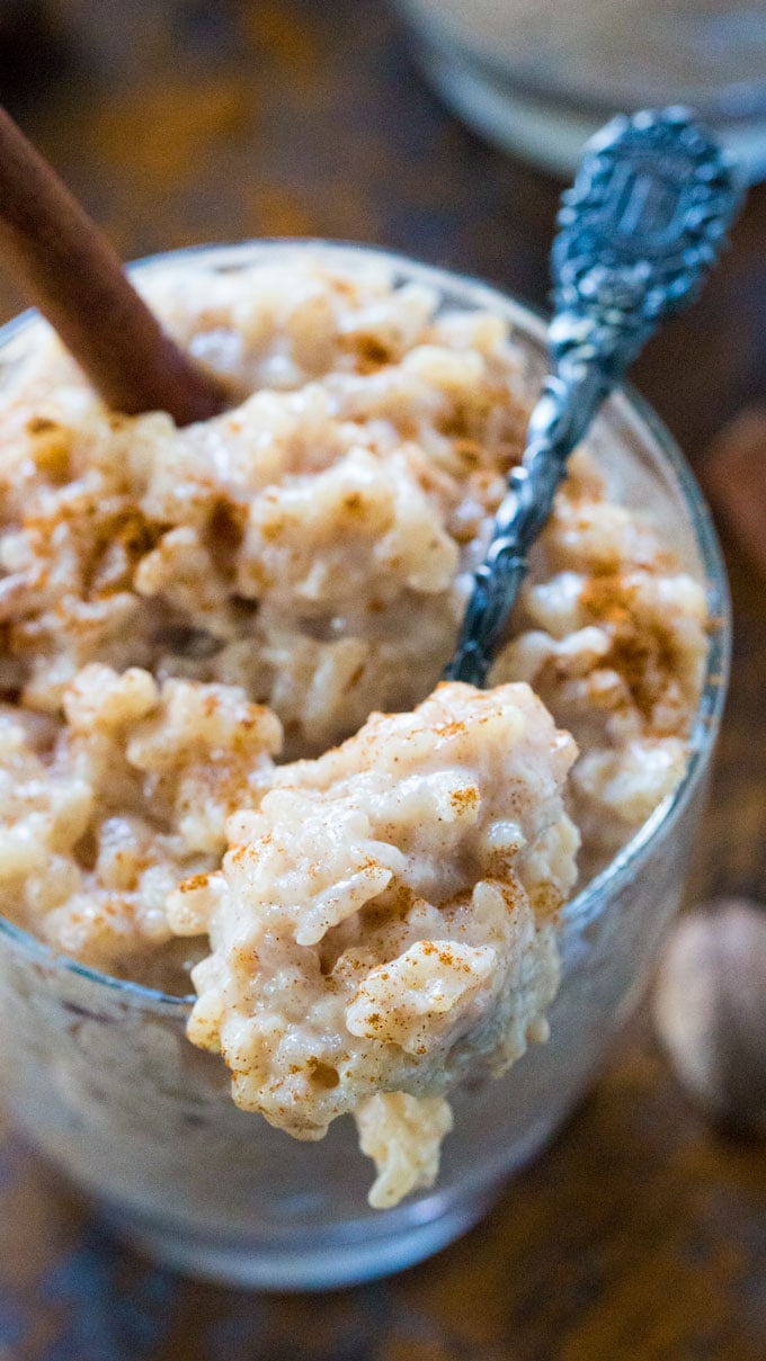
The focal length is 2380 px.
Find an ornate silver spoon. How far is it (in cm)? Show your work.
Position in the image: (599, 321)
Opposite edges: (456, 677), (686, 113)
Span in pixels = √((686 - 456)² + (677 - 113)²) = 609 px
True span ≈ 6.8 cm
Distance from the camera = focal length × true span / span in pixels = 2380 × 6.8 / 609 = 26.6 cm
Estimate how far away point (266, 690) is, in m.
0.240
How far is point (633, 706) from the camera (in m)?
0.238
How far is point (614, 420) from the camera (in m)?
0.268
